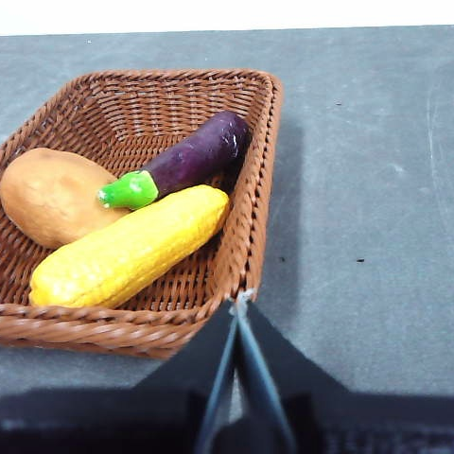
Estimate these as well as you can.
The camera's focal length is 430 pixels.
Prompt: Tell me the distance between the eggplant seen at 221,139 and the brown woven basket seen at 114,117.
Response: The distance is about 14.0 centimetres.

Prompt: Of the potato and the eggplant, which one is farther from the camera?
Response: I'd go with the eggplant.

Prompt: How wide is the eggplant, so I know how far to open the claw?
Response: I'd say 2.8 centimetres.

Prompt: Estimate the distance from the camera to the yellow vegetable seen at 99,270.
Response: Depth: 21.9 centimetres.

